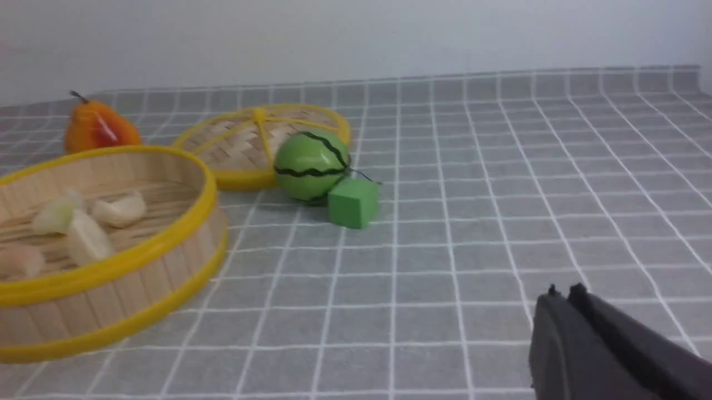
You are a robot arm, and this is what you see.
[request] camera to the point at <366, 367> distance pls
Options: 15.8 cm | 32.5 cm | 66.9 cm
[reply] 32.5 cm
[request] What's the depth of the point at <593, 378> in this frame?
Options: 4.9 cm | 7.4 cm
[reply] 7.4 cm
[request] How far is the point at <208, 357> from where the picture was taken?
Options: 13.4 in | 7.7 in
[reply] 13.4 in
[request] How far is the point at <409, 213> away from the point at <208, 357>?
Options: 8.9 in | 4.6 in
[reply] 8.9 in
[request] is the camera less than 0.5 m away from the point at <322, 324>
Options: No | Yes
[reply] Yes
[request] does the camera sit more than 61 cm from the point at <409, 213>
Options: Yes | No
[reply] No
